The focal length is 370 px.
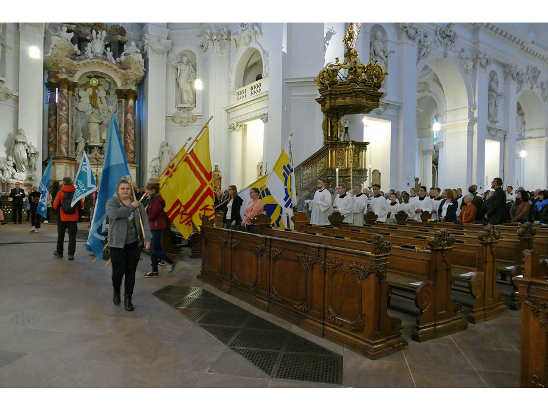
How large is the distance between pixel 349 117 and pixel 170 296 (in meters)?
10.1

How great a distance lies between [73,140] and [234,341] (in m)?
18.0

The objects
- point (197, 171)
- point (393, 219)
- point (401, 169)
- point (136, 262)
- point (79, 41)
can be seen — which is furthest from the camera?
point (79, 41)

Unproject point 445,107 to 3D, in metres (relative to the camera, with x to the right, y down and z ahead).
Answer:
(9.92, -5.66, 21.11)

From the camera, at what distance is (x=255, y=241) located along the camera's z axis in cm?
488

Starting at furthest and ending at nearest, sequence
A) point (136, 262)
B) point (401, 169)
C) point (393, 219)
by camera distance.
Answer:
point (401, 169)
point (393, 219)
point (136, 262)

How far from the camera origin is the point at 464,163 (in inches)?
755

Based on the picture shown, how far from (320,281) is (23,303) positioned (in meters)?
3.83

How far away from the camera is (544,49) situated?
79.3 ft

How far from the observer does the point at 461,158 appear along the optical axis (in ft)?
63.5

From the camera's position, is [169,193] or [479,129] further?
[479,129]

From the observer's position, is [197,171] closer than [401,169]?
Yes

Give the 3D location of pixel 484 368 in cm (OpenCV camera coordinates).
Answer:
(178, 138, 309)

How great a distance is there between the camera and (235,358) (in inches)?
127

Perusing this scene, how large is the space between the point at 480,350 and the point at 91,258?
7317 millimetres

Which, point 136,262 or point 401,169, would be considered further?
point 401,169

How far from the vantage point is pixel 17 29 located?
15.4m

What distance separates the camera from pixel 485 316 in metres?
4.38

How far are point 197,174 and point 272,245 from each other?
2545 mm

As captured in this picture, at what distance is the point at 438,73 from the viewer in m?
19.0

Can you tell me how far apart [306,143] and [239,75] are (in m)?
6.86

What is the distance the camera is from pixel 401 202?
11.6 m

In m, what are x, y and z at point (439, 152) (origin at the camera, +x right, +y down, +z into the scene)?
(10.26, -3.30, 22.61)
